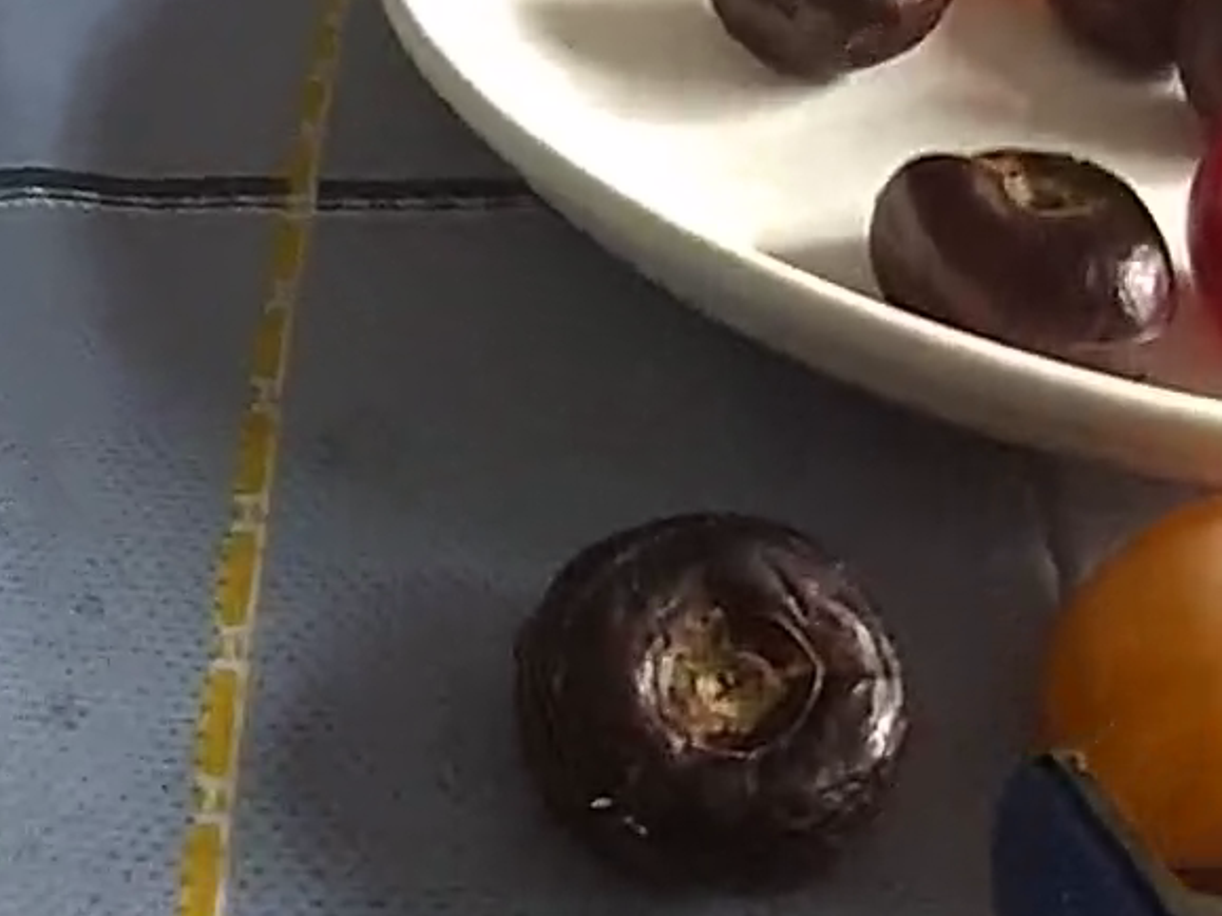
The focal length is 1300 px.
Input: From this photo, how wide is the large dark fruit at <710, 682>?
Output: The real width of the large dark fruit at <710, 682> is roughly 40 mm.
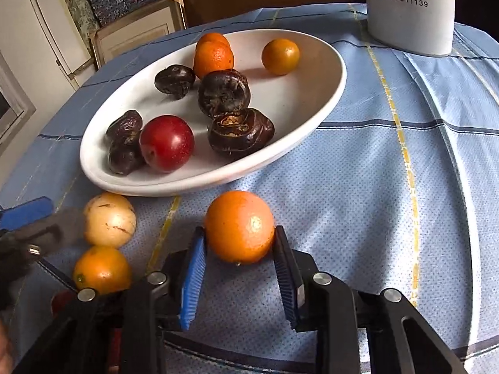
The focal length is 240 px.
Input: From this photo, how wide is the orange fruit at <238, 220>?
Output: The real width of the orange fruit at <238, 220> is roughly 34 mm.
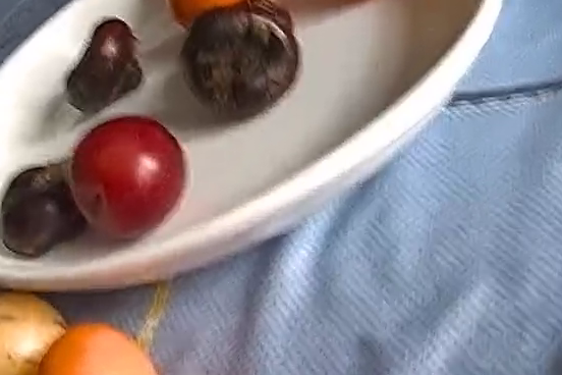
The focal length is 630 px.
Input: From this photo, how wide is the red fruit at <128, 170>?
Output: The real width of the red fruit at <128, 170> is roughly 38 mm.
